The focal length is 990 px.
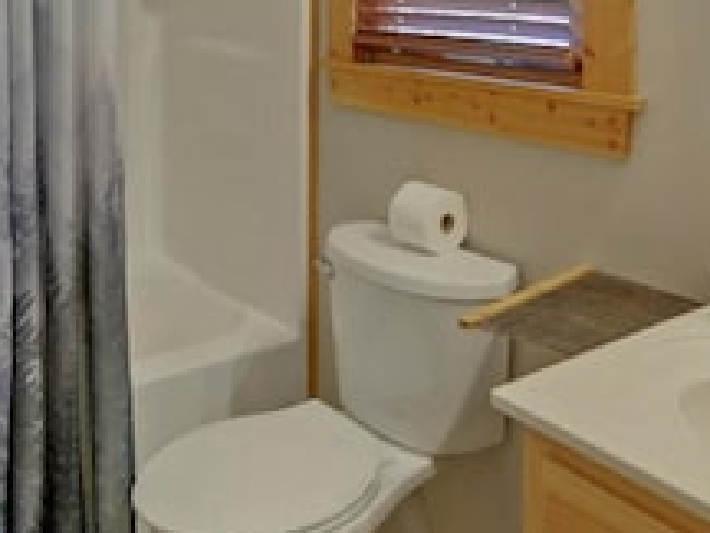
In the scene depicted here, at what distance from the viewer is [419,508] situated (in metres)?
2.08

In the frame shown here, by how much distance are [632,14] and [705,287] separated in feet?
1.48

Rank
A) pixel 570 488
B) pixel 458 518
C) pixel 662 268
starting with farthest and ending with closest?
pixel 458 518 → pixel 662 268 → pixel 570 488

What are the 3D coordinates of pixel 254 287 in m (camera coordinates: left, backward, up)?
(0.26, -2.54, -0.05)

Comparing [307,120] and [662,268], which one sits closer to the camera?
[662,268]

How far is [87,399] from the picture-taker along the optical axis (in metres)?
1.83

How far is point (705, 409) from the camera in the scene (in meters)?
1.34

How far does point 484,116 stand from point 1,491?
1.12 m

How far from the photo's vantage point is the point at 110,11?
1.73 meters

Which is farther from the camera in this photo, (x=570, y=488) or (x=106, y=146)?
(x=106, y=146)

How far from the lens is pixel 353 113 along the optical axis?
2.23 m

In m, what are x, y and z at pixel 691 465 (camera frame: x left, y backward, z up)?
(-0.34, -1.11, -0.20)

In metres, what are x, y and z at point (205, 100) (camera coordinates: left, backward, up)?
(0.41, -2.65, 0.45)

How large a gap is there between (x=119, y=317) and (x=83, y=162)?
29 centimetres

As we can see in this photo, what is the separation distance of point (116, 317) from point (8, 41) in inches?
21.2

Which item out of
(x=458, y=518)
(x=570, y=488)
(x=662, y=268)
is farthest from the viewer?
(x=458, y=518)

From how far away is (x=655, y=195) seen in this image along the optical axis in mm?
1695

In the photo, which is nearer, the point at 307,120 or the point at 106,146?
the point at 106,146

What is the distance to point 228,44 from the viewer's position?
2.52 meters

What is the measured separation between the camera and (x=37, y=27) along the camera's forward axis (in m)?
1.69

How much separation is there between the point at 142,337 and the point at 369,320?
983 millimetres

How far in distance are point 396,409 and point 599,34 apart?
0.76 meters

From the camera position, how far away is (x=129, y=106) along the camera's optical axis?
275 cm
